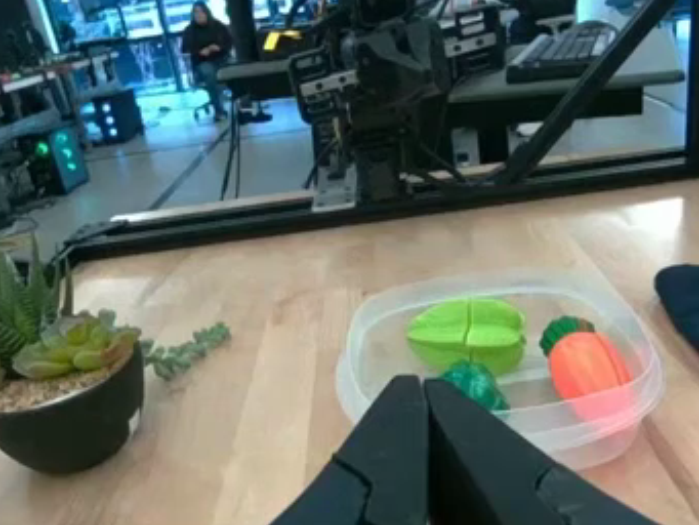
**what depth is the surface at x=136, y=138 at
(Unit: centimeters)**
about 529.3cm

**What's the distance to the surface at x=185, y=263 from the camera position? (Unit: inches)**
about 28.7in

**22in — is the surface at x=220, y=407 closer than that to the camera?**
yes

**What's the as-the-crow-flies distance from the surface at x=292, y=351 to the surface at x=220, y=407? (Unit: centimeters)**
about 7.8cm

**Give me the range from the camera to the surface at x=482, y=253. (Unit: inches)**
about 24.7in

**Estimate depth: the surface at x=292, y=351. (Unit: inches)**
about 19.9in

